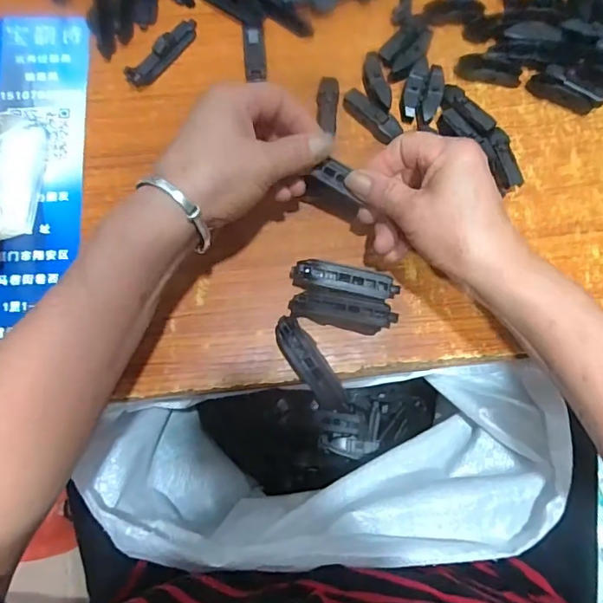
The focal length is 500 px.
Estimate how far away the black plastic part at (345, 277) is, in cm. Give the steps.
Opposite edges: (290, 271), (400, 288)
Actual span ~ 8.1 cm
Apparent span = sqrt((400 - 290)**2 + (288 - 271)**2) = 111 px
Depth = focal length * actual span / apparent span = 500 * 8.1 / 111 = 36.5 cm
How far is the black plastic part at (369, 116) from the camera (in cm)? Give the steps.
Opposite edges: (346, 92), (395, 138)
Actual span ~ 5.3 cm
Apparent span = sqrt((395 - 346)**2 + (138 - 92)**2) = 67 px
Depth = focal length * actual span / apparent span = 500 * 5.3 / 67 = 39.6 cm
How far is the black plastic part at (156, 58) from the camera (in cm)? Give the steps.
Opposite edges: (130, 84), (195, 22)
Actual span ~ 7.3 cm
Apparent span = sqrt((195 - 130)**2 + (84 - 22)**2) = 90 px
Depth = focal length * actual span / apparent span = 500 * 7.3 / 90 = 40.6 cm
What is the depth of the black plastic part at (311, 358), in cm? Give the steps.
Opposite edges: (281, 317), (344, 411)
Actual span ~ 8.0 cm
Apparent span = sqrt((344 - 281)**2 + (411 - 317)**2) = 113 px
Depth = focal length * actual span / apparent span = 500 * 8.0 / 113 = 35.4 cm
